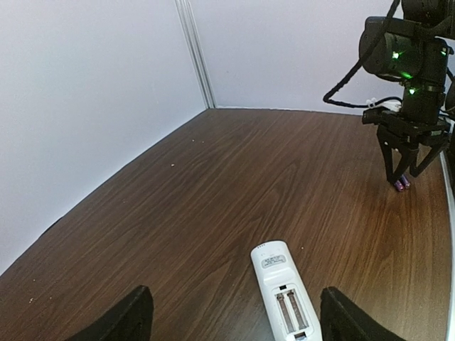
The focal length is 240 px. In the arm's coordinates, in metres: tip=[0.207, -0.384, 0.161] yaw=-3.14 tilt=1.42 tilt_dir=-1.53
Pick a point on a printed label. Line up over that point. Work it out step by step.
Printed label: pixel (275, 259)
Going straight down, the gripper lands: below the picture
Gap right in the picture ≈ 0.016 m
Gap up in the picture ≈ 0.113 m
Picture right, in the arm's axes = (cos(yaw), sin(yaw)) = (cos(-3.14), sin(-3.14)) = (-1.000, -0.002)
Picture up, in the arm's axes = (-sin(yaw), cos(yaw)) = (0.002, -1.000)
Move = gap right · picture right + gap up · picture up = 0.016 · (-1.000, -0.002) + 0.113 · (0.002, -1.000) = (-0.016, -0.113) m
Target = tip + move = (0.207, -0.384) + (-0.016, -0.113) = (0.191, -0.497) m
Length of the move = √((-0.016)² + (-0.113)²) = 0.114 m
Already lined up (within 0.02 m)? 0.114 ≥ 0.02, so no
